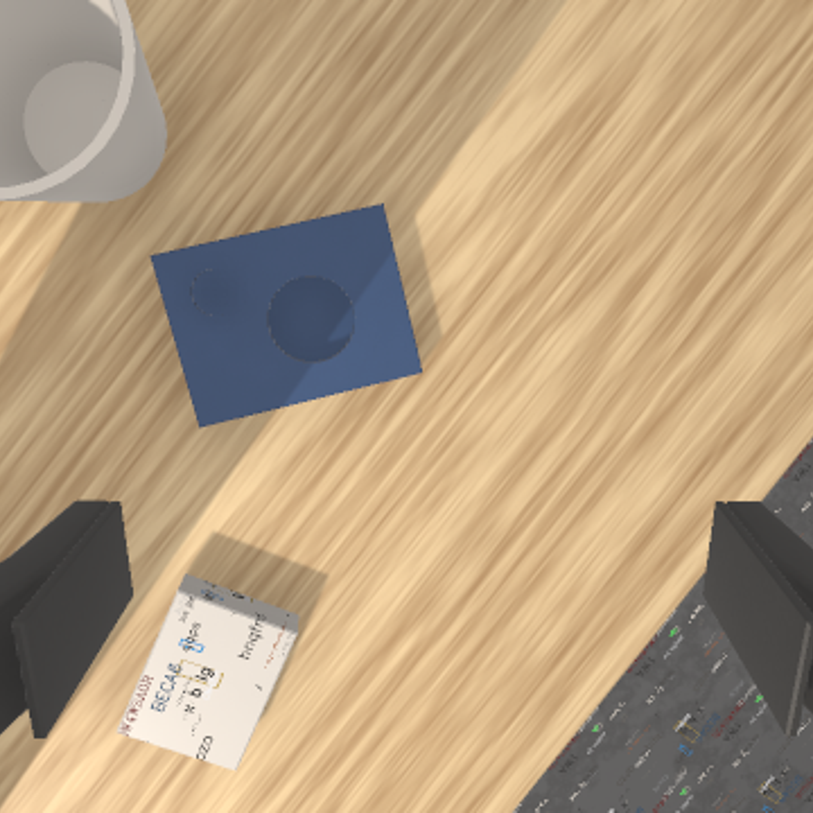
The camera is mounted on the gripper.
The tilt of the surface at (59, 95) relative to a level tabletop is 0 deg.
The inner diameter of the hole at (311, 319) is 3.5 cm.
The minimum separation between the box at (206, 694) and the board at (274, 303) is 6.5 cm.
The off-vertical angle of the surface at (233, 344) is 90 deg.
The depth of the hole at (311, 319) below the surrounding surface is 0.8 cm.
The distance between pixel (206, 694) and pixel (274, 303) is 16.2 cm.
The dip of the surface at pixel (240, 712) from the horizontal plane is 0 deg.
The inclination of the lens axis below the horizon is 80 deg.
